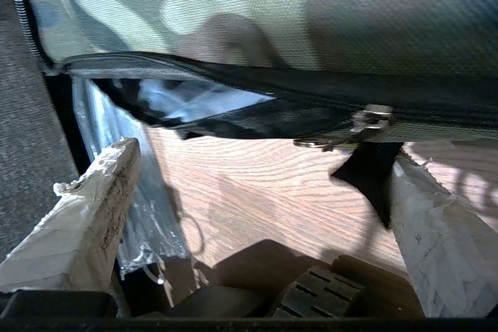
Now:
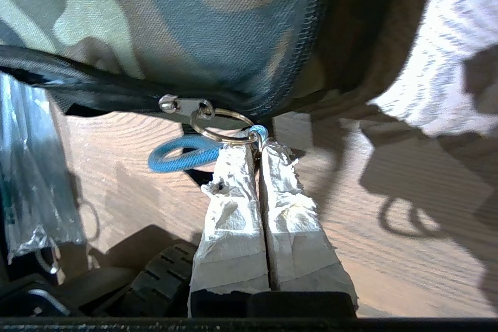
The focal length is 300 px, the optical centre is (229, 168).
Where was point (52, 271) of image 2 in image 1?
[159, 281]
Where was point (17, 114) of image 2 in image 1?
[111, 132]
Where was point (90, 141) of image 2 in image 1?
[186, 151]
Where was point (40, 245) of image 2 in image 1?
[148, 261]
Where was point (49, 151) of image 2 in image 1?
[145, 165]
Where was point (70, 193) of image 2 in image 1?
[169, 206]
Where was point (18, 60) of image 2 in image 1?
[122, 68]
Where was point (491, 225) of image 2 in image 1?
out of view
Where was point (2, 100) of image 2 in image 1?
[96, 121]
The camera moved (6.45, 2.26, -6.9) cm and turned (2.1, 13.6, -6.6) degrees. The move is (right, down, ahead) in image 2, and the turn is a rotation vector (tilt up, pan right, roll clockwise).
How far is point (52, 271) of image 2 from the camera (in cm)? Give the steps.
In image 1: (159, 281)
Lens distortion: small
With the camera's turn undone = (159, 281) rotated by (-2.1, -13.6, 6.6) degrees = (61, 291)
Parallax in y = 291 - 271 = 20 px
Pixels from centre = 291 - 168 = 123 px
Depth = (focal length × move down - pixels from centre × move ahead) / parallax = (300 × 2.26 - 123 × (-6.9)) / 20 = (678 - (-848.7)) / 20 = 1526.7 / 20 = 76.3 cm
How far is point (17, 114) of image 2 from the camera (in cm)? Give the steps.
In image 1: (111, 132)
Lens distortion: small
With the camera's turn undone = (111, 132) rotated by (-2.1, -13.6, 6.6) degrees = (25, 120)
Parallax in x = 25 - 17 = 8 px, too small to triangulate
Depth ≈ 52.7 cm
